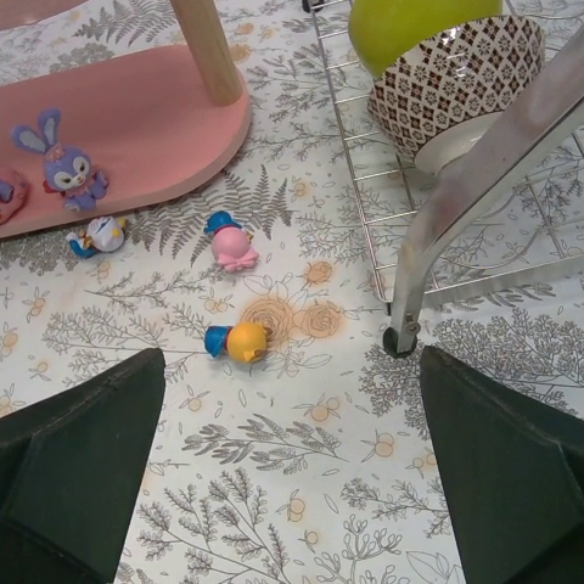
Query: Quick one, camera's view: which side of the blue hat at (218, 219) is farther from the gripper, right or left?
Result: left
Query: Printing this photo line by line beginning at the top, would the yellow-hatted toy start printing later than the blue hat?
Result: yes
Query: To bring the blue hat within the gripper's grasp, should the gripper travel toward the camera image's right side?
Result: no
